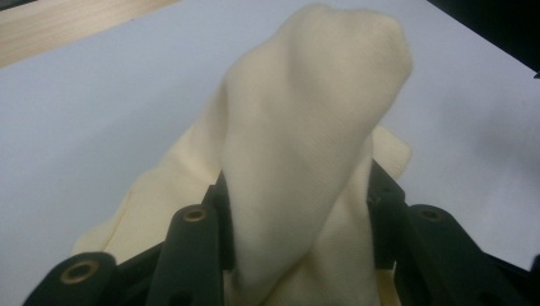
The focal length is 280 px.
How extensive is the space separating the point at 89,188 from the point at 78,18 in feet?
0.728

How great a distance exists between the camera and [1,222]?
196 mm

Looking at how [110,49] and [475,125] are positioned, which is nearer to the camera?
[110,49]

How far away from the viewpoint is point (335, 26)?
0.258 feet

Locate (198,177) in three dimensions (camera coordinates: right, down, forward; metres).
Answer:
(-0.045, 0.015, 0.174)

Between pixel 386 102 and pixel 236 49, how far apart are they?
269 millimetres

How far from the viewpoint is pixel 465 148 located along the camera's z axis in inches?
12.44

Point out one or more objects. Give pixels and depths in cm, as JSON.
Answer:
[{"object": "cloth", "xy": [299, 147], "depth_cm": 7.8}]

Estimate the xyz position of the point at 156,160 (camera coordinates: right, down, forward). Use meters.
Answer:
(-0.099, 0.006, 0.238)

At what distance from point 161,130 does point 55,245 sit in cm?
11.6

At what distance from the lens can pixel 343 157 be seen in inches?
3.05

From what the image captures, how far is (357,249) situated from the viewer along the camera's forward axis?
8.0 centimetres

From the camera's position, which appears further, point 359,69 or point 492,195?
point 492,195

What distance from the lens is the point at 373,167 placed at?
9.6cm

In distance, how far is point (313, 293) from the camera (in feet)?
0.276

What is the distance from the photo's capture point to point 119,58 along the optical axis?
0.911 feet

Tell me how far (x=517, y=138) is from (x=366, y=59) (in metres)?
0.389

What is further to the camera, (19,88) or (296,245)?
(19,88)
